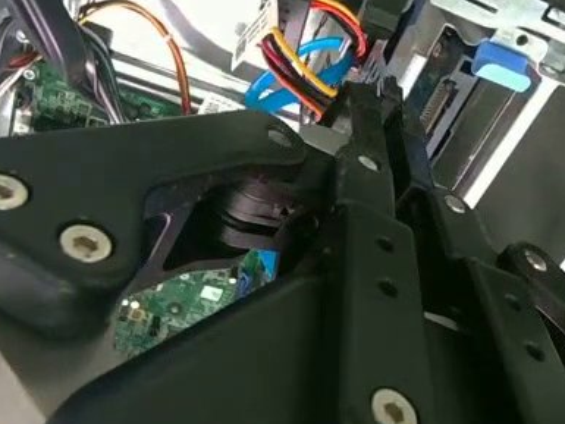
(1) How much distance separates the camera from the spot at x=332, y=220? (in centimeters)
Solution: Approx. 9.7 cm
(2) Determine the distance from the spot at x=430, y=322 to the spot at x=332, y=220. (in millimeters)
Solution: Approx. 23 mm
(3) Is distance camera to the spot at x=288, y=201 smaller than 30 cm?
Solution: Yes
